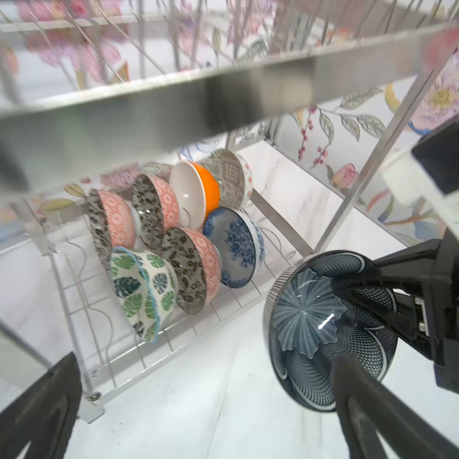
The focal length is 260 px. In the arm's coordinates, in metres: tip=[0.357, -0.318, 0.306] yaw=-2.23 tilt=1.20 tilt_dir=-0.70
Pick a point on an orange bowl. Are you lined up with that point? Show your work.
Orange bowl: at (211, 190)
Going straight down, the gripper lands at: (184, 440)
Error right in the picture ≈ 0.024 m
Error up in the picture ≈ 0.291 m
Picture right, in the arm's axes = (cos(yaw), sin(yaw)) = (cos(-2.23), sin(-2.23)) = (-0.612, -0.790)
Picture up, in the arm's axes = (-sin(yaw), cos(yaw)) = (0.790, -0.612)
Move = error right × picture right + error up × picture up = 0.024 × (-0.612, -0.790) + 0.291 × (0.790, -0.612) = (0.215, -0.197) m
New position = tip + move = (0.357, -0.318) + (0.215, -0.197) = (0.572, -0.515) m
Length of the move = √(0.215² + (-0.197)²) = 0.292 m
Lined up (within 0.02 m)? 0.292 ≥ 0.02, so no
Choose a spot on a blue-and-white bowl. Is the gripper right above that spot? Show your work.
Blue-and-white bowl: at (231, 230)
Going straight down, the gripper lands at: (184, 440)
Error right in the picture ≈ 0.059 m
Error up in the picture ≈ 0.242 m
Picture right, in the arm's axes = (cos(yaw), sin(yaw)) = (cos(-2.23), sin(-2.23)) = (-0.612, -0.790)
Picture up, in the arm's axes = (-sin(yaw), cos(yaw)) = (0.790, -0.612)
Move = error right × picture right + error up × picture up = 0.059 × (-0.612, -0.790) + 0.242 × (0.790, -0.612) = (0.155, -0.195) m
New position = tip + move = (0.357, -0.318) + (0.155, -0.195) = (0.512, -0.513) m
Length of the move = √(0.155² + (-0.195)²) = 0.249 m
Lined up (within 0.02 m)? 0.249 ≥ 0.02, so no
